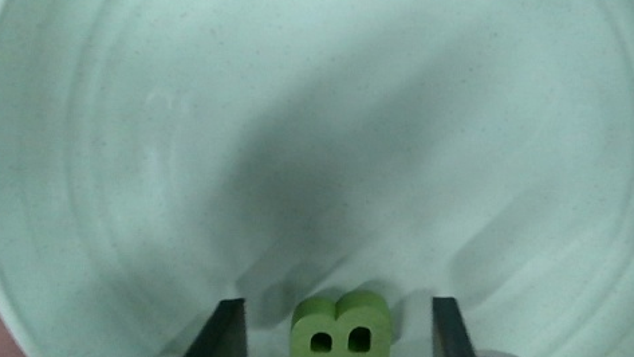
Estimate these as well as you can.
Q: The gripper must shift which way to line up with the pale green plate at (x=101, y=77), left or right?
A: Left.
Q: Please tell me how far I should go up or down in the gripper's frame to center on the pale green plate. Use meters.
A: Up by 0.077 metres.
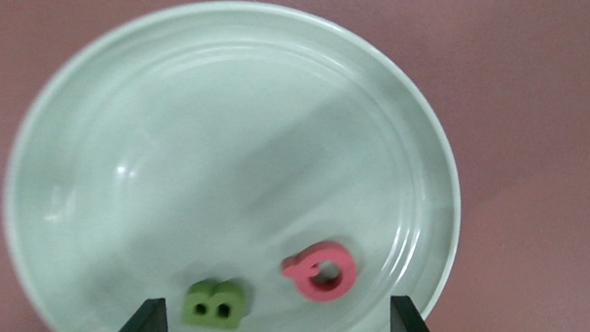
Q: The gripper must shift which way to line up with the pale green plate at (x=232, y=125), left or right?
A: Left.
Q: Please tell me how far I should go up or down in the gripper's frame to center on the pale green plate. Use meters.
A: Up by 0.076 metres.
